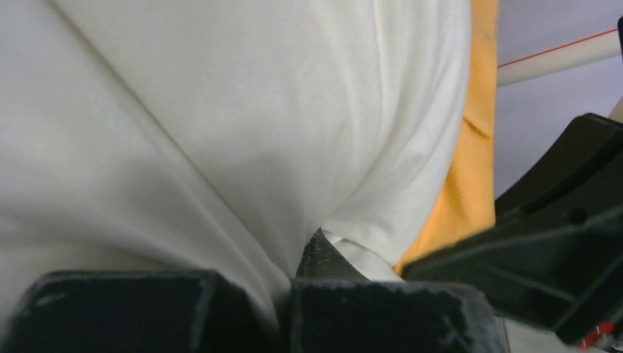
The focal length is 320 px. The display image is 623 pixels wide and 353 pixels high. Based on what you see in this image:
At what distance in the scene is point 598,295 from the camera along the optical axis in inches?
5.58

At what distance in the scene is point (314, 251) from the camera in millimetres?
94

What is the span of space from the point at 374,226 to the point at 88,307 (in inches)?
5.15

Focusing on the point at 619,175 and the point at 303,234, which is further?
the point at 619,175

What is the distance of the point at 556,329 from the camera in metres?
0.15

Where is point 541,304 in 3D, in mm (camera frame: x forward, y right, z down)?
(157, 116, 63)

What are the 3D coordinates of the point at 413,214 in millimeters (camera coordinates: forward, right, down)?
(151, 49, 17)

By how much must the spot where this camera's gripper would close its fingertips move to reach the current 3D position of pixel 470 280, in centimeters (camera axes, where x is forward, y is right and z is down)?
(0.4, 8.4, 3.2)

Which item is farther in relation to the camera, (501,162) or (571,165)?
(501,162)

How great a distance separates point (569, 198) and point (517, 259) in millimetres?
35

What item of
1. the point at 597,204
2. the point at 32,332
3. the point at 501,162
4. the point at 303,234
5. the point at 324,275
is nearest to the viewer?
the point at 32,332

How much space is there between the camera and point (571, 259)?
14.4 cm

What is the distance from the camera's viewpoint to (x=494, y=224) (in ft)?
0.50

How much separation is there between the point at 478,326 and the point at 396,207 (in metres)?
0.12

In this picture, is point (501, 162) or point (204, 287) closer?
point (204, 287)

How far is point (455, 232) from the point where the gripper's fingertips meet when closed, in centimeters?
8.2

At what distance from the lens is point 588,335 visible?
0.475ft

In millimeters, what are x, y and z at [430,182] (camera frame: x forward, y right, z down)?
(148, 56, 2)

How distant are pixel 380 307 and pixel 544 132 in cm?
71.0

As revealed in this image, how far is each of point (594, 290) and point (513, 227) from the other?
4.4cm

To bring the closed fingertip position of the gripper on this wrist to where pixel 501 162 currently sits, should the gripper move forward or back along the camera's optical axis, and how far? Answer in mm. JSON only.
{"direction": "forward", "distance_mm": 502}

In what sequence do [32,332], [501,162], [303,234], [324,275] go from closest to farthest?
[32,332] → [324,275] → [303,234] → [501,162]

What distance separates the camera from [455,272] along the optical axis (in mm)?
151

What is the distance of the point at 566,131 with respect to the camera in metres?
0.16

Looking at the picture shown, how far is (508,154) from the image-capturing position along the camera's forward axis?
63.9cm

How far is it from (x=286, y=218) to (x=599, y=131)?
154 mm

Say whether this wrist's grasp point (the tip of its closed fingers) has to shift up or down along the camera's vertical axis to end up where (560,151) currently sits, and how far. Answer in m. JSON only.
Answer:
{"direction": "up", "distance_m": 0.031}
